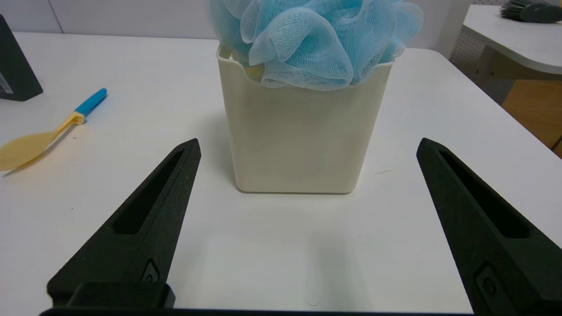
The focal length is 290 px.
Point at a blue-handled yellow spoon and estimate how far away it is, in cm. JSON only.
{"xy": [48, 131], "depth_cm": 33.0}
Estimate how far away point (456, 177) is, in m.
0.09
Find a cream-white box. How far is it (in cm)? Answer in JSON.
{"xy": [303, 135], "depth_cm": 21.1}
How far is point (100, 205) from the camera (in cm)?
24.3
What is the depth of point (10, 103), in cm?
38.0
